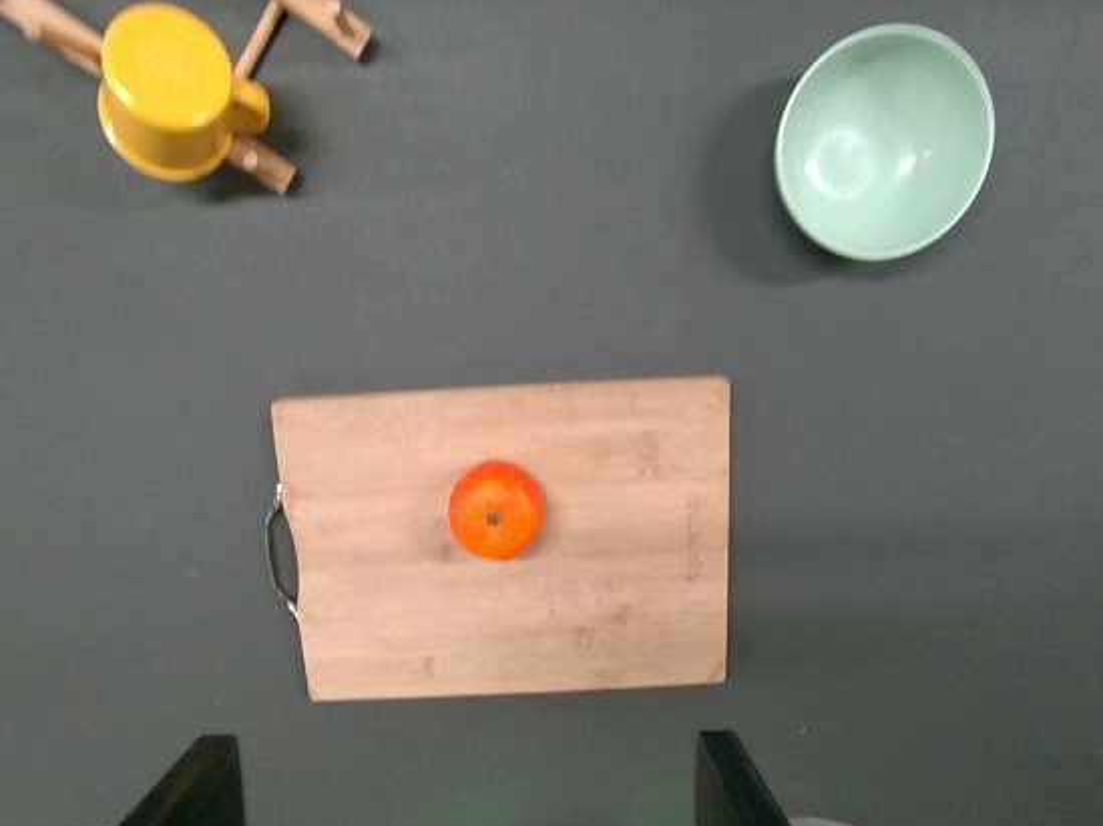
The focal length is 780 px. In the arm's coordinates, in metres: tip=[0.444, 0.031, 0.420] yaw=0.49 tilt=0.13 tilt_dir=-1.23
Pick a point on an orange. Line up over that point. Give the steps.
Orange: at (499, 501)
Going straight down, the gripper lands at: (516, 453)
Error right in the picture ≈ -0.010 m
Error up in the picture ≈ -0.024 m
Picture right, in the arm's axes = (cos(yaw), sin(yaw)) = (cos(0.49), sin(0.49)) = (0.882, 0.471)
Picture up, in the arm's axes = (-sin(yaw), cos(yaw)) = (-0.471, 0.882)
Move = error right * picture right + error up * picture up = -0.010 * (0.882, 0.471) + (-0.024) * (-0.471, 0.882) = (0.002, -0.026) m
New position = tip + move = (0.444, 0.031) + (0.002, -0.026) = (0.446, 0.005) m
Length of the move = sqrt(0.002^2 + (-0.026)^2) = 0.026 m
Already lined up (within 0.02 m)? 0.026 >= 0.02, so no
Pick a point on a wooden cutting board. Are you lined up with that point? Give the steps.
Wooden cutting board: at (615, 601)
Going straight down, the gripper lands at: (516, 453)
Error right in the picture ≈ 0.073 m
Error up in the picture ≈ -0.116 m
Picture right, in the arm's axes = (cos(yaw), sin(yaw)) = (cos(0.49), sin(0.49)) = (0.882, 0.471)
Picture up, in the arm's axes = (-sin(yaw), cos(yaw)) = (-0.471, 0.882)
Move = error right * picture right + error up * picture up = 0.073 * (0.882, 0.471) + (-0.116) * (-0.471, 0.882) = (0.119, -0.068) m
New position = tip + move = (0.444, 0.031) + (0.119, -0.068) = (0.563, -0.037) m
Length of the move = sqrt(0.119^2 + (-0.068)^2) = 0.137 m
Lined up (within 0.02 m)? 0.137 >= 0.02, so no
